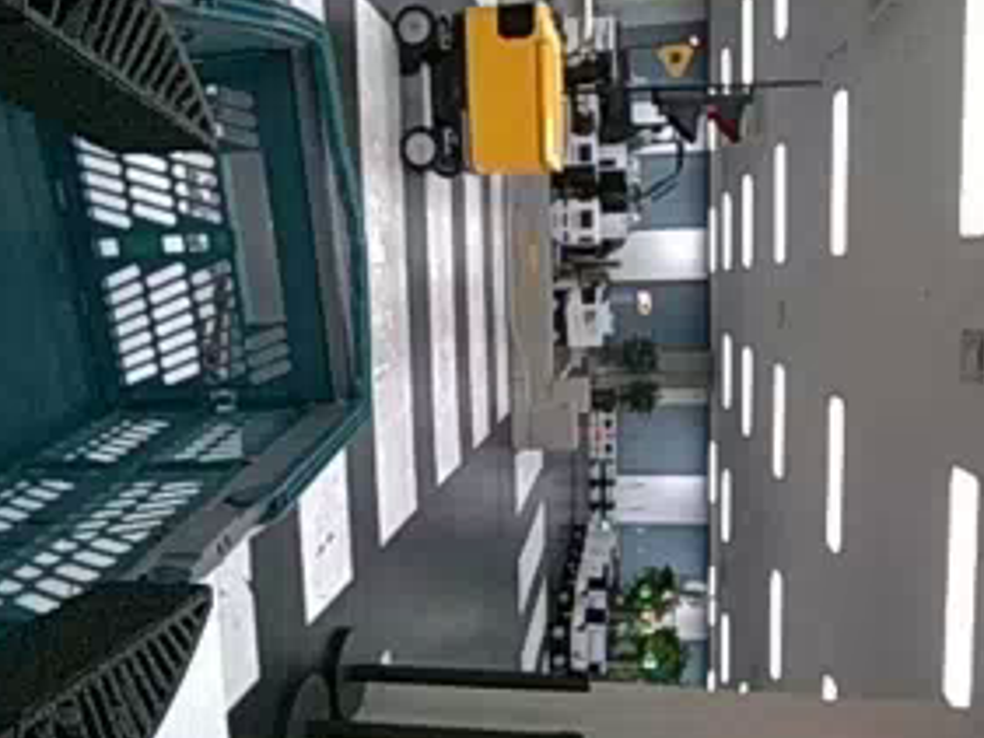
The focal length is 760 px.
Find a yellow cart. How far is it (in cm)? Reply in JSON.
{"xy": [488, 47], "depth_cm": 334.1}
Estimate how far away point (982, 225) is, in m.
3.534
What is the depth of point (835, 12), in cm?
590.2
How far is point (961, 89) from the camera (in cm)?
376.9
